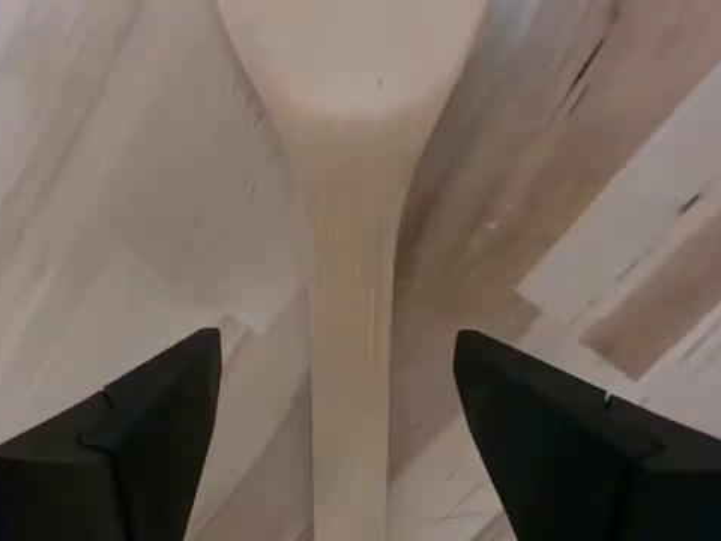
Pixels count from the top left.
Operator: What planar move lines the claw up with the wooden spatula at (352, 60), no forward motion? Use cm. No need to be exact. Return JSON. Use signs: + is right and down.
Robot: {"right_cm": 0, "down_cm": -6}
